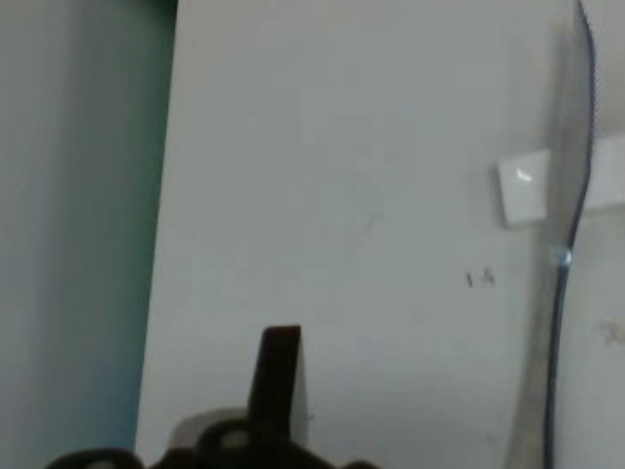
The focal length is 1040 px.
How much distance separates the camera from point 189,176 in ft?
1.759

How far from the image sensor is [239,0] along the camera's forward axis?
54.1cm

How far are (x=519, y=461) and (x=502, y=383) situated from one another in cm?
3.4

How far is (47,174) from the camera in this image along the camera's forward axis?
629 millimetres

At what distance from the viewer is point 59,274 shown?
639 millimetres

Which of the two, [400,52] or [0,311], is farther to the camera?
[0,311]

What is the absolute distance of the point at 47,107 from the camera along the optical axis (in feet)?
2.060

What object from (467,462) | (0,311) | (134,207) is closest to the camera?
(467,462)

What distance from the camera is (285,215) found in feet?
1.684

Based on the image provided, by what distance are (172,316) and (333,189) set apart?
0.105 metres

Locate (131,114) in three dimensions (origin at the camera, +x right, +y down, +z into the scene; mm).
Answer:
(-120, -80, 695)

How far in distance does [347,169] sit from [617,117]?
129 millimetres

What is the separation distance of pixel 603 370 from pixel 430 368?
0.254ft

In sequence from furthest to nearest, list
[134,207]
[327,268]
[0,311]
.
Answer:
[134,207], [0,311], [327,268]

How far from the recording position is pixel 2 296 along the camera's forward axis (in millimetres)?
601

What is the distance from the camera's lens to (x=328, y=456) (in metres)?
0.486

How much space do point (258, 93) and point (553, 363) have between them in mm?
200

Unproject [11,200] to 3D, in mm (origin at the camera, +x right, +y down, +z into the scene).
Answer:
(-172, -20, 605)

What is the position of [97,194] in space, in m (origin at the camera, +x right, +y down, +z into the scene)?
(-0.136, -0.025, 0.666)

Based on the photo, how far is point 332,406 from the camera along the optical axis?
48.9 centimetres

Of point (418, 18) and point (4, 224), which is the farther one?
point (4, 224)

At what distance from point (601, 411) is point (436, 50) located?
0.185 m

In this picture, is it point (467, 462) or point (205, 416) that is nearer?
point (467, 462)
